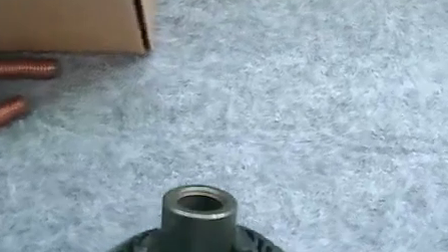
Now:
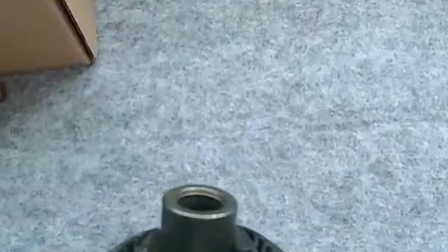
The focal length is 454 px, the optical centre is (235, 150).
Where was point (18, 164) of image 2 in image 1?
[63, 142]
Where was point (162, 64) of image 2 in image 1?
[215, 65]
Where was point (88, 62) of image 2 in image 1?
[143, 53]
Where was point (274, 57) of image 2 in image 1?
[324, 74]
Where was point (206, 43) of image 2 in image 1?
[261, 50]
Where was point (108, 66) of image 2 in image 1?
[162, 59]
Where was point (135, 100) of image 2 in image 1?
[184, 97]
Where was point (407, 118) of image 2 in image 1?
[446, 152]
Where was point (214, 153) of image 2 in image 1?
[255, 159]
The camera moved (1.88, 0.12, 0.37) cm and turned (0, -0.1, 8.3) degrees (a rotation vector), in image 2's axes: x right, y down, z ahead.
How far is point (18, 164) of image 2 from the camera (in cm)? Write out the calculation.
Same point in image 1: (63, 142)
Lens distortion: small
Without the rotation = (63, 142) rotated by (0, 0.1, -8.3) degrees = (65, 167)
Parallax in x = 65 - 18 = 47 px
Pixels from centre = 65 - 235 = -170 px
Depth = (focal length × move right - pixels from centre × move ahead) / parallax = (454 × 1.88 - (-170) × 0.37) / 47 = (853.52 - (-62.9)) / 47 = 916.42 / 47 = 19.5 cm
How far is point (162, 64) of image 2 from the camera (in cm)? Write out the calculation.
Same point in image 1: (215, 65)
Lens distortion: small
Without the rotation = (215, 65) rotated by (0, 0.1, -8.3) degrees = (204, 69)
Parallax in x = 204 - 162 = 42 px
Pixels from centre = 204 - 235 = -31 px
Depth = (focal length × move right - pixels from centre × move ahead) / parallax = (454 × 1.88 - (-31) × 0.37) / 42 = (853.52 - (-11.47)) / 42 = 864.99 / 42 = 20.6 cm
